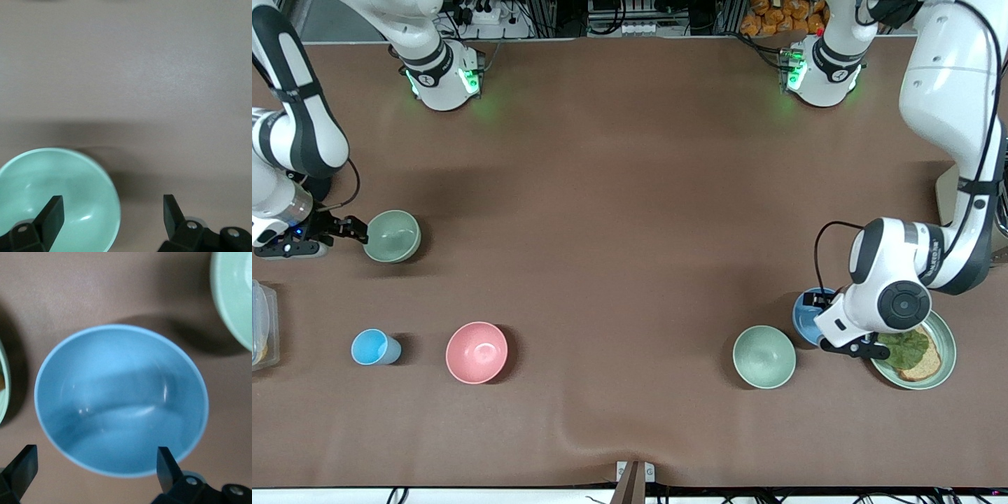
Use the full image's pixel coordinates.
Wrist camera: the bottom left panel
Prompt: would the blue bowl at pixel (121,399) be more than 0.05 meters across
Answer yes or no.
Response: yes

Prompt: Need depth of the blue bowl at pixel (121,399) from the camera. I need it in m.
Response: 0.209 meters

